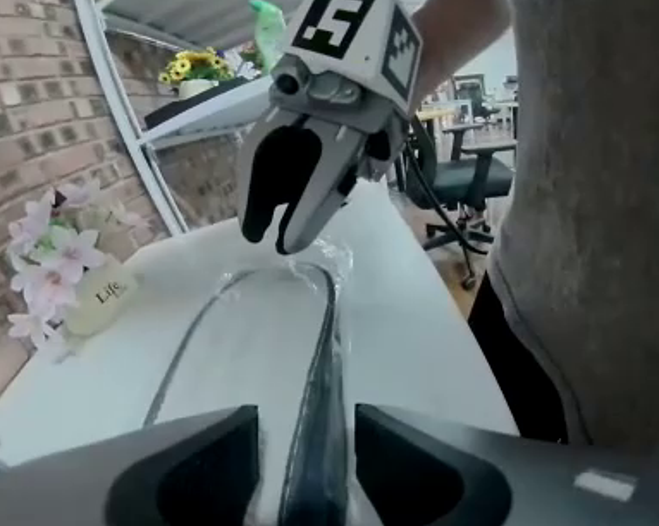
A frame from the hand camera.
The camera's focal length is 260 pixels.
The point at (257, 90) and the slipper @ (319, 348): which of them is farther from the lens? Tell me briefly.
The point at (257, 90) lies farther out.

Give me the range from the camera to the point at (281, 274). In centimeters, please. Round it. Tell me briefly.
29 cm from the camera.

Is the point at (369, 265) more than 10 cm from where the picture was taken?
yes

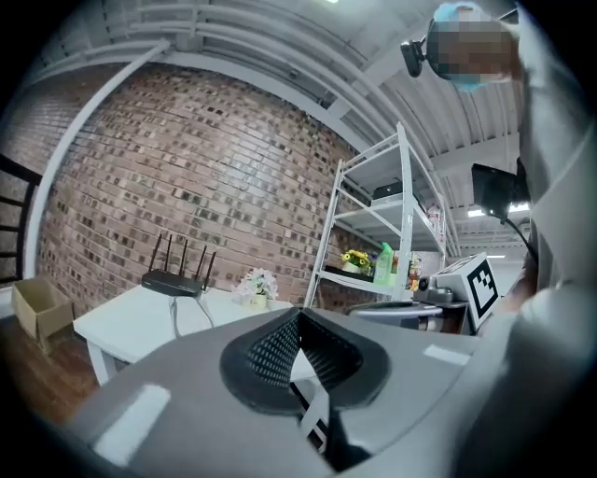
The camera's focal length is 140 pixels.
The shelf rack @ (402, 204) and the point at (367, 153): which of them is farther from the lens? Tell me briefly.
The point at (367, 153) lies farther out.

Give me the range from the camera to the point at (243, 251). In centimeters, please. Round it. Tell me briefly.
81 cm from the camera.

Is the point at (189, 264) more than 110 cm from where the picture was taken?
no

